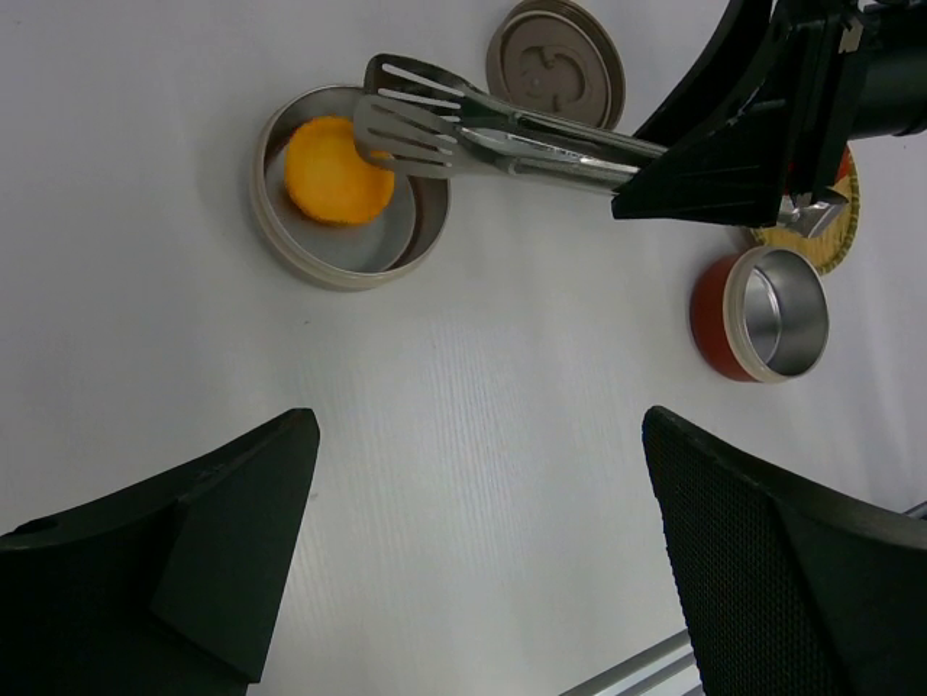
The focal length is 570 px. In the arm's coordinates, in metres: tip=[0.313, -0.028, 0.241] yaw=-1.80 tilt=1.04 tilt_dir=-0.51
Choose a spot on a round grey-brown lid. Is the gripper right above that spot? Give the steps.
Round grey-brown lid: at (555, 58)
Spot straight below the gripper: (324, 415)
Error right in the picture ≈ 0.167 m
Error up in the picture ≈ 0.276 m
Picture right, in the arm's axes = (cos(yaw), sin(yaw)) = (cos(-1.80), sin(-1.80)) = (-0.227, -0.974)
Picture up, in the arm's axes = (-sin(yaw), cos(yaw)) = (0.974, -0.227)
Move = error right · picture right + error up · picture up = 0.167 · (-0.227, -0.974) + 0.276 · (0.974, -0.227) = (0.231, -0.225) m
Goal = tip + move = (0.313, -0.028) + (0.231, -0.225) = (0.544, -0.253) m
Distance to move = √(0.231² + (-0.225)²) = 0.322 m
Lined up (within 0.02 m)? 0.322 ≥ 0.02, so no
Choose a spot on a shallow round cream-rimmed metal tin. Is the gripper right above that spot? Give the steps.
Shallow round cream-rimmed metal tin: at (330, 273)
Spot straight below the gripper: (324, 415)
Error right in the picture ≈ -0.006 m
Error up in the picture ≈ 0.080 m
Picture right, in the arm's axes = (cos(yaw), sin(yaw)) = (cos(-1.80), sin(-1.80)) = (-0.227, -0.974)
Picture up, in the arm's axes = (-sin(yaw), cos(yaw)) = (0.974, -0.227)
Move = error right · picture right + error up · picture up = -0.006 · (-0.227, -0.974) + 0.080 · (0.974, -0.227) = (0.079, -0.012) m
Goal = tip + move = (0.313, -0.028) + (0.079, -0.012) = (0.392, -0.040) m
Distance to move = √(0.079² + (-0.012)²) = 0.080 m
Lined up (within 0.02 m)? 0.080 ≥ 0.02, so no
